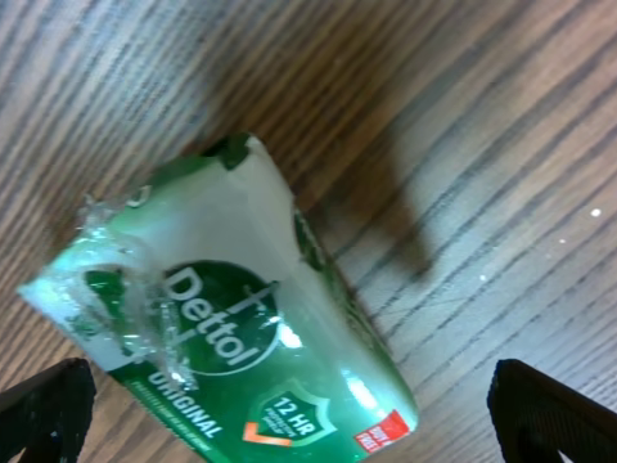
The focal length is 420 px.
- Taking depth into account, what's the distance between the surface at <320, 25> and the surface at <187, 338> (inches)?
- About 2.8 in.
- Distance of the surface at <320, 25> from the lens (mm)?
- It's about 88 mm away.
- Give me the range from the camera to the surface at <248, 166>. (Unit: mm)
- I'd estimate 78 mm.
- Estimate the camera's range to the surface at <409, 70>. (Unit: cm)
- Its depth is about 9.4 cm.
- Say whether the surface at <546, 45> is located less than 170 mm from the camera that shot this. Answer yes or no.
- Yes.
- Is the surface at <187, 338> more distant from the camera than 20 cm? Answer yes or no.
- No.
